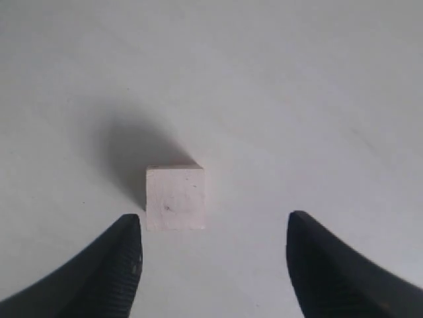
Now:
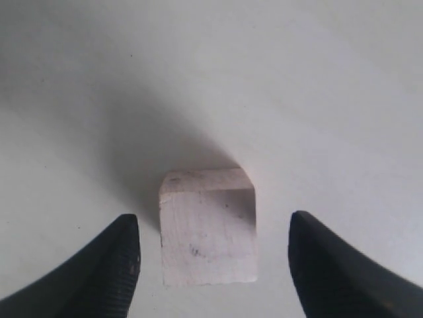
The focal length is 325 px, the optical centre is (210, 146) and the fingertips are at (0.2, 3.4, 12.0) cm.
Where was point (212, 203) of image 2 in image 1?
[178, 177]
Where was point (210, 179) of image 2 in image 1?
[176, 165]
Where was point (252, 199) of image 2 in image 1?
[203, 177]
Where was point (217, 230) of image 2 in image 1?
[180, 194]
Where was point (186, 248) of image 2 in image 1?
[161, 205]
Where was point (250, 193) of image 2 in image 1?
[201, 172]
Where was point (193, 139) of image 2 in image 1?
[166, 143]
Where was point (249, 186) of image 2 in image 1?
[201, 168]
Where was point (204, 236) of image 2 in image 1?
[172, 197]
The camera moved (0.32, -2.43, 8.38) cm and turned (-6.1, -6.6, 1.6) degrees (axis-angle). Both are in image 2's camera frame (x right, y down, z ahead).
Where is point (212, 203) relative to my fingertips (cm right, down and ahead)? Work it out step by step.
Same point in image 1: (178, 177)
Lens distortion: small
With the camera's turn undone = (178, 177) rotated by (6.1, 6.6, -1.6) degrees = (216, 143)
Disparity in y = 143 - 203 = -60 px
Pixels from centre = 143 - 146 = -3 px
Depth = (focal length · move down - pixels from centre · move ahead) / disparity = (325 · (-2.43) - (-3) · 8.38) / (-60) = (-789.75 - (-25.14)) / (-60) = -764.61 / (-60) = 12.7 cm
Right of the camera = (x - centre x) · depth / focal length = (212 - 210) · 12.7 / 325 = 0.1 cm
Down from the camera = (y - centre y) · depth / focal length = (203 - 146) · 12.7 / 325 = 2.2 cm
Offset = (right, down, depth) - fingertips = (0.1, 2.2, 12.7) - (0.2, 3.4, 12.0) = (-0.1, -1.2, 0.7) cm
Is that point where the fingertips would close? maybe
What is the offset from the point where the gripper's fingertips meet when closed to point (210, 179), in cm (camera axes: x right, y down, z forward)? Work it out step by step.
Same point in image 1: (176, 165)
Lens distortion: small
With the camera's turn undone = (176, 165) rotated by (6.1, 6.6, -1.6) degrees = (214, 131)
Disparity in y = 131 - 179 = -48 px
Pixels from centre = 131 - 146 = -15 px
Depth = (focal length · move down - pixels from centre · move ahead) / disparity = (325 · (-2.43) - (-15) · 8.38) / (-48) = (-789.75 - (-125.7)) / (-48) = -664.05 / (-48) = 13.8 cm
Right of the camera = (x - centre x) · depth / focal length = (210 - 210) · 13.8 / 325 = 0.0 cm
Down from the camera = (y - centre y) · depth / focal length = (179 - 146) · 13.8 / 325 = 1.4 cm
Offset = (right, down, depth) - fingertips = (0.0, 1.4, 13.8) - (0.2, 3.4, 12.0) = (-0.2, -2.0, 1.8) cm
Is that point where the fingertips would close? no
